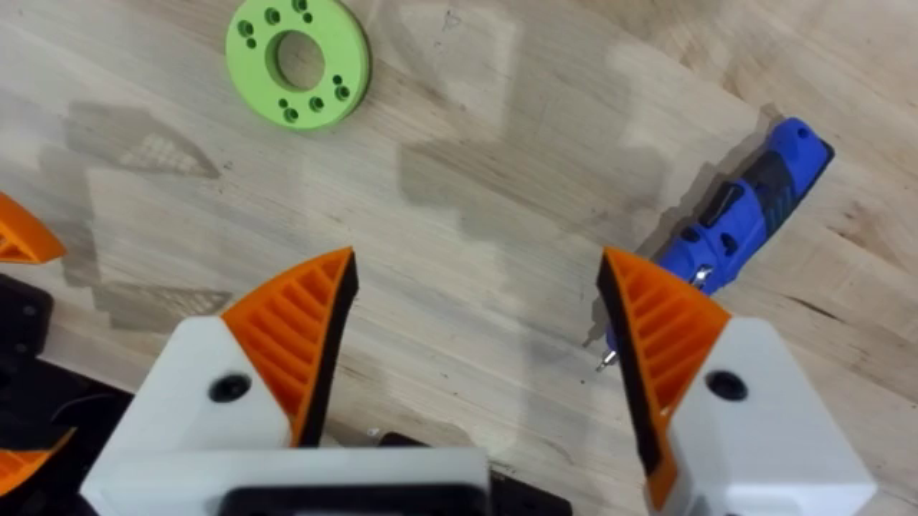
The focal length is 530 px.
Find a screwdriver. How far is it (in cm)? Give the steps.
Location: (732, 215)
Endpoints: (721, 183), (775, 232)
Span in the image = sqrt((775 - 721)^2 + (232 - 183)^2) = 73 px
True span: about 5.0 cm
Distance = focal length * true span / span in the image = 530 * 5.0 / 73 = 36.3 cm
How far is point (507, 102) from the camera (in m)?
0.365
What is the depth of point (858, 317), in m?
0.432
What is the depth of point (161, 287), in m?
0.427
